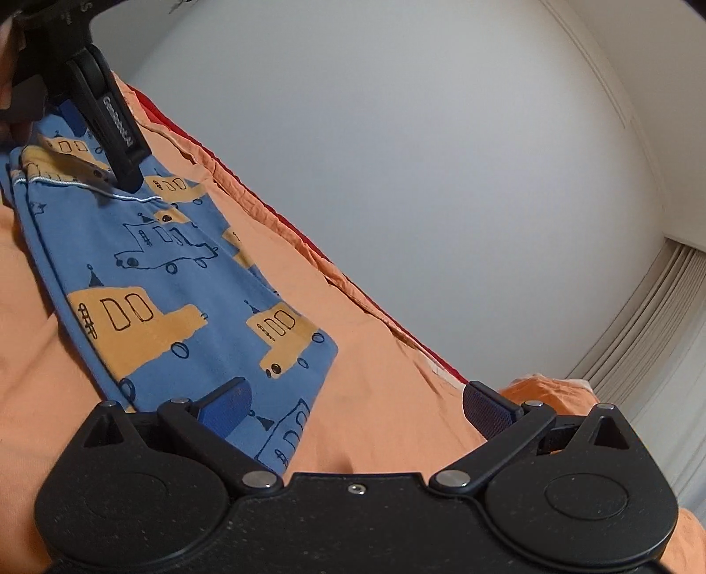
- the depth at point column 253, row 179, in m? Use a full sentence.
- Point column 253, row 179 sits 1.264 m from the camera.
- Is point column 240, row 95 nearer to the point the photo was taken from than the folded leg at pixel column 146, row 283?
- no
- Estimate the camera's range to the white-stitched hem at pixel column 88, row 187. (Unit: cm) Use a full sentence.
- The estimated depth of the white-stitched hem at pixel column 88, row 187 from the camera is 13.4 cm.
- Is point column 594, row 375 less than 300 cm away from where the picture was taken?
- yes
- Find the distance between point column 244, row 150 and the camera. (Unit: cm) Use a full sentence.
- The range from the camera to point column 244, row 150 is 121.0 cm.
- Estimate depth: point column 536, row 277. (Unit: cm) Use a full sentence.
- The depth of point column 536, row 277 is 162.4 cm.
